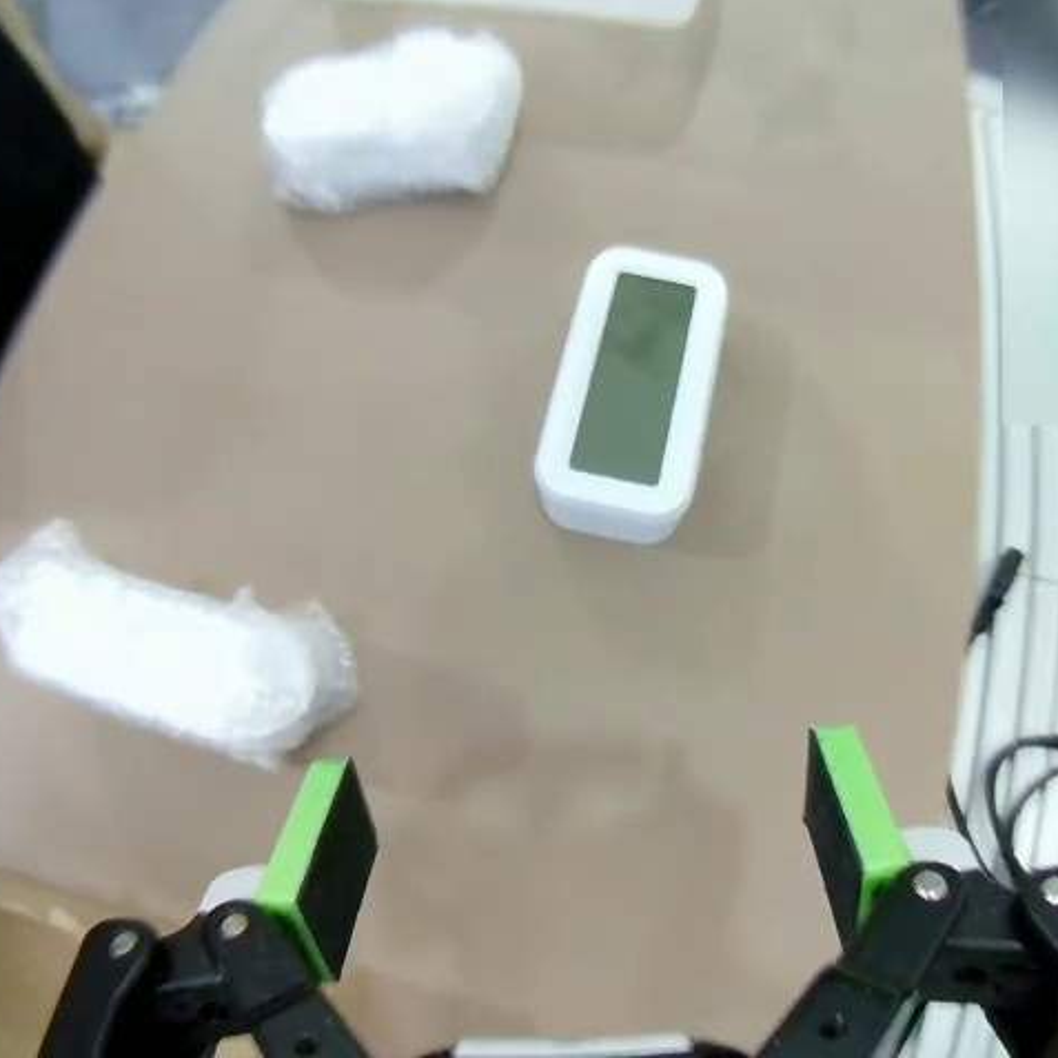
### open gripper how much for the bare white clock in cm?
Best guess: 6.9 centimeters.

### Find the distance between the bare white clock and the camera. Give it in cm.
Estimated at 36.0 centimeters.

